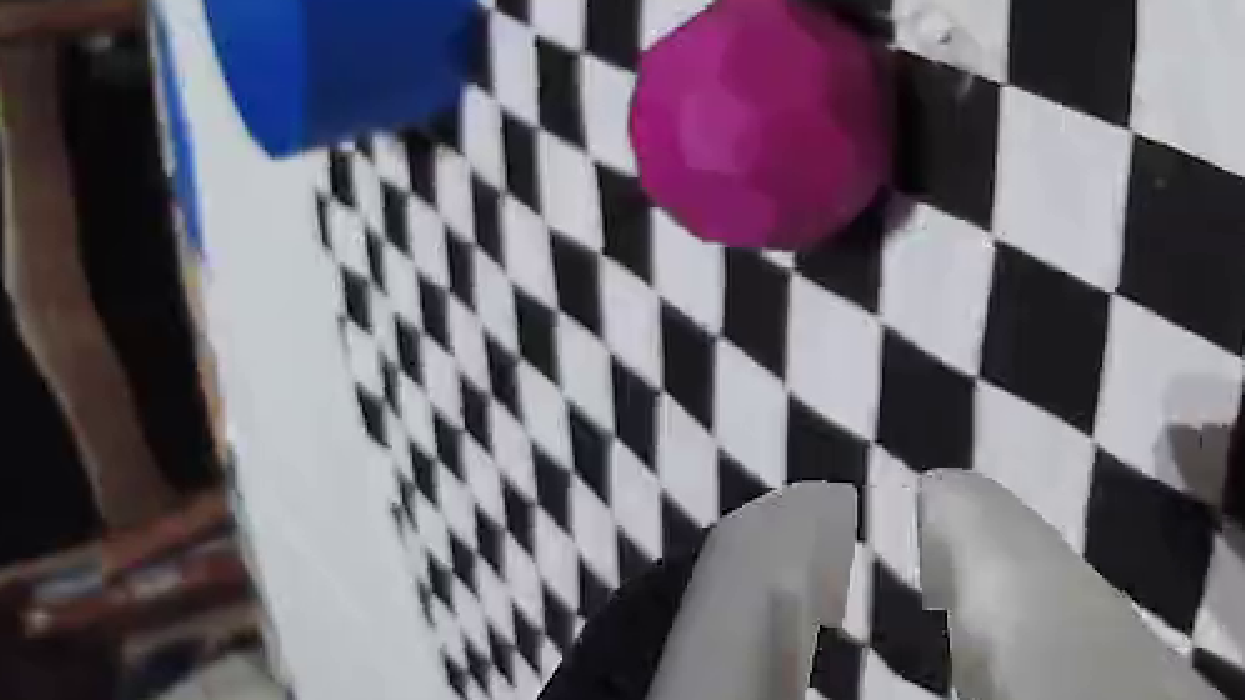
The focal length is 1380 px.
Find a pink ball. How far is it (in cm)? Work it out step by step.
Pixel: (761, 113)
Endpoints: (631, 122), (888, 122)
Size in pixels = 888 − 631 = 257 px
Actual size ≈ 3.2 cm
Depth = focal length × actual size ÷ size in pixels = 1380 × 3.2 ÷ 257 = 17.2 cm
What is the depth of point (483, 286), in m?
0.313
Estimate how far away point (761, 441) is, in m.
0.229
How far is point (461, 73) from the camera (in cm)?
28.8
